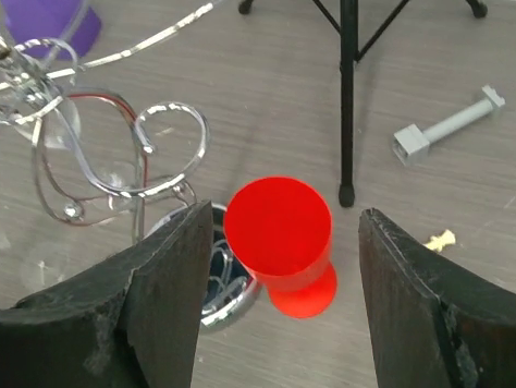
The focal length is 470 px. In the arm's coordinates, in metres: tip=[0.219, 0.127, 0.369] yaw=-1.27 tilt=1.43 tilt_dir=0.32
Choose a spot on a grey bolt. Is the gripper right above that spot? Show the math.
Grey bolt: at (415, 140)
Going straight down, the gripper lands at: (340, 373)
Offset right in the image ≈ 0.097 m
Offset up in the image ≈ 0.240 m
Image right, in the arm's axes = (cos(yaw), sin(yaw)) = (cos(-1.27), sin(-1.27)) = (0.296, -0.955)
Image up, in the arm's axes = (-sin(yaw), cos(yaw)) = (0.955, 0.296)
Move = offset right × image right + offset up × image up = 0.097 × (0.296, -0.955) + 0.240 × (0.955, 0.296) = (0.258, -0.022) m
New position = tip + move = (0.219, 0.127) + (0.258, -0.022) = (0.477, 0.105) m
Length of the move = √(0.258² + (-0.022)²) = 0.259 m
Lined up (within 0.02 m)? 0.259 ≥ 0.02, so no
